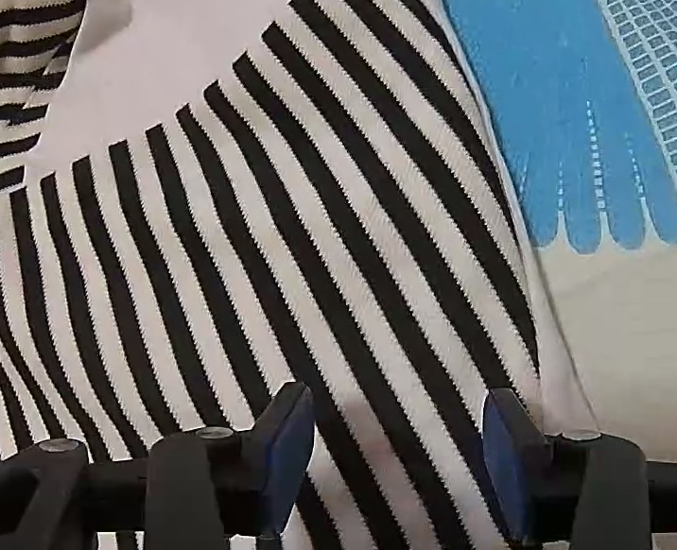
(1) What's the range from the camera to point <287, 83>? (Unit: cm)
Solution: Looks like 25 centimeters.
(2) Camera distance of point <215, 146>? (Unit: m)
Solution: Somewhere near 0.25 meters.
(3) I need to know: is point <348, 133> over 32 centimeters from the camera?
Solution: Nope.
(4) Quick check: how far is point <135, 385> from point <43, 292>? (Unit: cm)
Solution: I get 5 centimeters.
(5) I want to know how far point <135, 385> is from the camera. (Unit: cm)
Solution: Roughly 22 centimeters.
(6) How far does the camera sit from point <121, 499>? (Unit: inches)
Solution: 4 inches, roughly.
